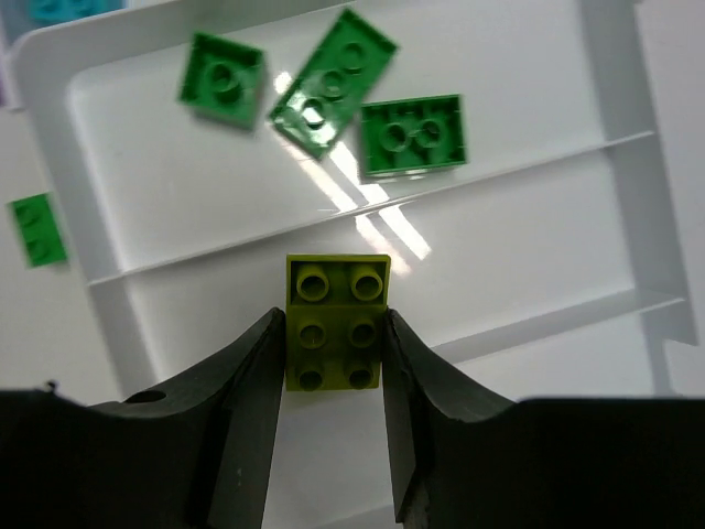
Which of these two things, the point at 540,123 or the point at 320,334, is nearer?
the point at 320,334

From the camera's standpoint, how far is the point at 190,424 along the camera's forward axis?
60 mm

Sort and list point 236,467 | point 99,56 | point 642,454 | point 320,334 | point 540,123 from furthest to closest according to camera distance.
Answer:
point 540,123
point 99,56
point 320,334
point 236,467
point 642,454

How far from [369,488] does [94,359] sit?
0.527ft

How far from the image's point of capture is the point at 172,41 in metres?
0.201

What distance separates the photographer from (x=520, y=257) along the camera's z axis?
22.7cm

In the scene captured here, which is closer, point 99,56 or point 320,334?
point 320,334

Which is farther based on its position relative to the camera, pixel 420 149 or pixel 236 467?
pixel 420 149

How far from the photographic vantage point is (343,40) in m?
0.203

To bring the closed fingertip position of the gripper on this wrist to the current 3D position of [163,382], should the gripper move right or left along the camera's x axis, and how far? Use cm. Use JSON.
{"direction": "left", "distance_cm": 3.1}

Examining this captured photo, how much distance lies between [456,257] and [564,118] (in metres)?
0.091

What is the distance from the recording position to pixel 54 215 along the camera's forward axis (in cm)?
19.5

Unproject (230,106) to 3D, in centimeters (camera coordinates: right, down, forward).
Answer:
(-5.5, -7.5, 19.5)

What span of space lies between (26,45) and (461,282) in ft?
0.717

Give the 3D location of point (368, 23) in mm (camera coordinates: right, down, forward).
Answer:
(7, -114, 198)

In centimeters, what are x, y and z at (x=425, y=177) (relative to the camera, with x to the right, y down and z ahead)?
(3.7, -4.7, 21.9)

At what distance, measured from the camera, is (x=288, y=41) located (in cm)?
20.9

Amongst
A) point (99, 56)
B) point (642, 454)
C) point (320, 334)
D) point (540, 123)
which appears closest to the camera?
point (642, 454)

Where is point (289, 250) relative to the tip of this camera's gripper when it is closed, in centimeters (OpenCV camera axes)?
(-2.6, -2.7, 6.9)

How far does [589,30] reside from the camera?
0.215 metres

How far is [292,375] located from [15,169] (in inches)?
7.17

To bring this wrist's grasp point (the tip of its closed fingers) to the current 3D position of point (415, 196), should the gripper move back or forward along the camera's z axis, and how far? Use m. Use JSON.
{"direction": "forward", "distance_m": 0.066}

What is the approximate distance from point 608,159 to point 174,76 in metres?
0.225

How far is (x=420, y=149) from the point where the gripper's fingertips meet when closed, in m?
0.095

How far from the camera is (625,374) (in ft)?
0.779

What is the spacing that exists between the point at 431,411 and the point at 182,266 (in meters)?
0.180

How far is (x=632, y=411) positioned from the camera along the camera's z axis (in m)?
0.033
